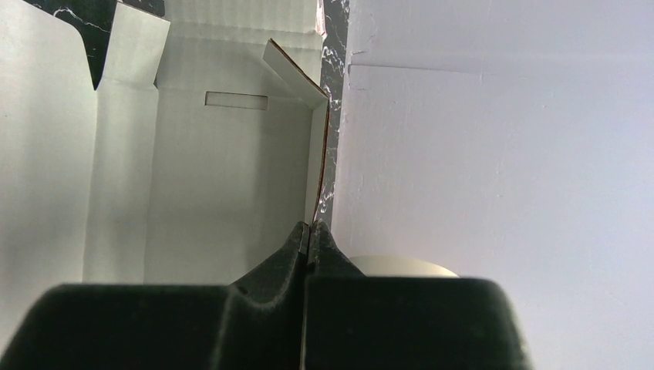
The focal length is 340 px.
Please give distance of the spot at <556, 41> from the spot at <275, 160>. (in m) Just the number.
0.571
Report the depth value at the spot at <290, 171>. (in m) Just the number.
0.159
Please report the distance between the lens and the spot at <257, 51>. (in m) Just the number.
0.158
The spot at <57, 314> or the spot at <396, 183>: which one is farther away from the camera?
spot at <396, 183>
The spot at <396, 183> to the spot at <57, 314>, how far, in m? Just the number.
0.596
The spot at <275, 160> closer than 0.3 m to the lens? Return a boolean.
True
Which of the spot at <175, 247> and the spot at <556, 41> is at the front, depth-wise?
spot at <175, 247>
